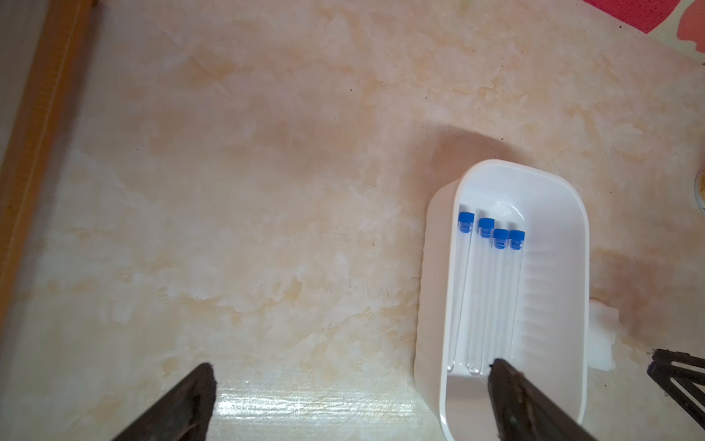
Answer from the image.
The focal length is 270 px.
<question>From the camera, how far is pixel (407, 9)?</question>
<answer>Approximately 12 inches</answer>
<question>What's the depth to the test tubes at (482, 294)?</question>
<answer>Approximately 12 inches</answer>
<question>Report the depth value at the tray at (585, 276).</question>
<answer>Approximately 11 inches</answer>
